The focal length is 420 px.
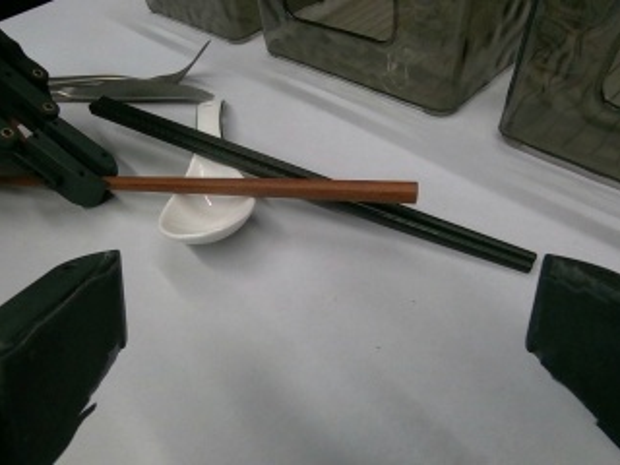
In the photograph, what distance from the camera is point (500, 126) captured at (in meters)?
0.203

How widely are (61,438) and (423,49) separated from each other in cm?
20.9

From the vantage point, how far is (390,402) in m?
0.133

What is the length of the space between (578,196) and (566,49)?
0.058 meters

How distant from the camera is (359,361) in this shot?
0.143 meters

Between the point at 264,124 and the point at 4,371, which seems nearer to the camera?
the point at 4,371

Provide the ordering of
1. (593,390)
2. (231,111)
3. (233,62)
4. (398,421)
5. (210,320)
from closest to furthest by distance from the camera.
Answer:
(593,390) < (398,421) < (210,320) < (231,111) < (233,62)

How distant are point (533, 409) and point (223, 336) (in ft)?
0.337

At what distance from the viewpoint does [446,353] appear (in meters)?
0.142

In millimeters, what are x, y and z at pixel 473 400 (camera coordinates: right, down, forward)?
(50, 51, 131)

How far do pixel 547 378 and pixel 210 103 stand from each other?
0.685ft

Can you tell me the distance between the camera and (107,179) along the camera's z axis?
20.7 centimetres

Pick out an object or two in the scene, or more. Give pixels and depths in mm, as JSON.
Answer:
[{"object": "white ceramic spoon", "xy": [202, 212], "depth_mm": 187}, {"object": "chopstick", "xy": [260, 186], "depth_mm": 178}]

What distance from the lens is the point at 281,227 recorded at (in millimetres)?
188

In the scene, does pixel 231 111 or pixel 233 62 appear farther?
pixel 233 62

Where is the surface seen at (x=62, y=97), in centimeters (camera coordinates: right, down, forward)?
(-18.1, -9.9, 29.5)

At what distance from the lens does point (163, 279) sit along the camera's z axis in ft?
0.581

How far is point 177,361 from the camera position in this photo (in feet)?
0.497
